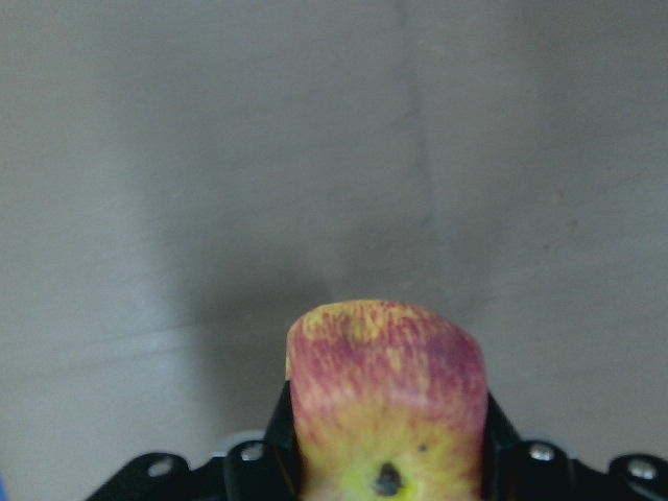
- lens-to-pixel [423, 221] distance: 18.8cm.
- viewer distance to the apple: 11.5cm.
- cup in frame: False.
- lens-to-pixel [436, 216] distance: 18.7cm.
